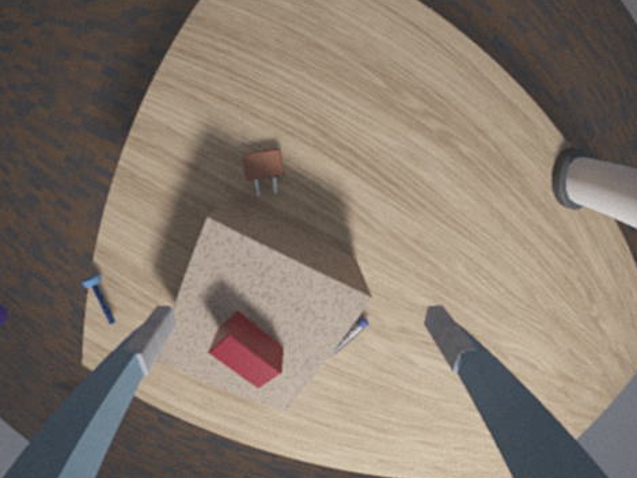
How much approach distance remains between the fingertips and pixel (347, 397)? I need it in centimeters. 22.7 cm ahead.
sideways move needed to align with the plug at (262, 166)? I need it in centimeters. Looks like 3.7 cm to the left.
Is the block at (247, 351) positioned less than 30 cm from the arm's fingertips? Yes.
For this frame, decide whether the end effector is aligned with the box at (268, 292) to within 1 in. No.
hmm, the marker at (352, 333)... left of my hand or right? My answer: right.
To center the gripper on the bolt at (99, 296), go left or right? The answer is left.
